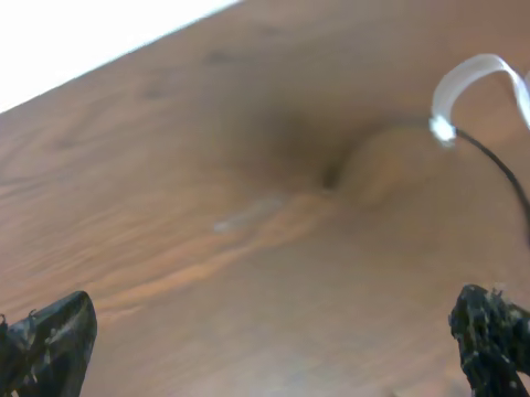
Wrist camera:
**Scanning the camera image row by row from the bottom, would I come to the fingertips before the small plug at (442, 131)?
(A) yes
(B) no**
A

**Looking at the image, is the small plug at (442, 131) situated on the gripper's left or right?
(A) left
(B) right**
B

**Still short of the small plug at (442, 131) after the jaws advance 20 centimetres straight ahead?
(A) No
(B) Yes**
B

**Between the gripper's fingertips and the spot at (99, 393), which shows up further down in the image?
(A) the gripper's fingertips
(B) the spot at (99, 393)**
B

